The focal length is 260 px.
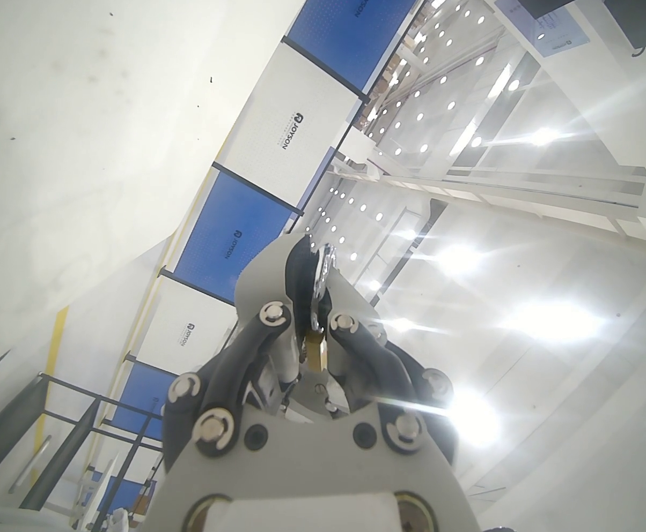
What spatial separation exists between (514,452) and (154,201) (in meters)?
6.297

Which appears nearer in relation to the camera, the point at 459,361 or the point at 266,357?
the point at 266,357

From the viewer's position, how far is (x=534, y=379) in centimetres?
417.2

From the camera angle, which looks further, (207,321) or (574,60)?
(207,321)

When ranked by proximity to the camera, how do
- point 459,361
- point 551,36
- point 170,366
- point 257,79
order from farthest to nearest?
point 459,361, point 170,366, point 551,36, point 257,79

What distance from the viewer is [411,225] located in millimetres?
5635

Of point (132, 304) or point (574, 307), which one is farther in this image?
point (574, 307)

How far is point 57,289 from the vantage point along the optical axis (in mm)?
251

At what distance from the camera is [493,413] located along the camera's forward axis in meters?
4.439

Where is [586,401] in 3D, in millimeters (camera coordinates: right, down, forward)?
(4237, 2191, 3826)

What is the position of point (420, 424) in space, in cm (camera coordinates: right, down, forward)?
(2.4, 3.8, 6.2)

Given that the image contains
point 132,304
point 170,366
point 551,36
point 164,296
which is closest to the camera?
point 551,36

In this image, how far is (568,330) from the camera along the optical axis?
3938 mm

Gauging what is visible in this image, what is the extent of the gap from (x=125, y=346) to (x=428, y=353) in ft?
17.093

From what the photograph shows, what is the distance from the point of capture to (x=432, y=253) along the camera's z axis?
5.323 metres

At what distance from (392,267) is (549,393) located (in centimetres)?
346.4

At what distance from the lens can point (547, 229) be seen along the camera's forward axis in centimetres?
423.9

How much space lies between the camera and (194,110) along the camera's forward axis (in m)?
0.325

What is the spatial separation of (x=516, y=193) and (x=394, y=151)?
295.3cm

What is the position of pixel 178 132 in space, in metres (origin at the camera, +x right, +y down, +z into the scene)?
(-0.187, -0.174, 0.320)

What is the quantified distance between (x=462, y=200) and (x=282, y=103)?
13.281 ft

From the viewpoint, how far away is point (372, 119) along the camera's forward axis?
6.767 meters

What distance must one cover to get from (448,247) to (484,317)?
1465 millimetres
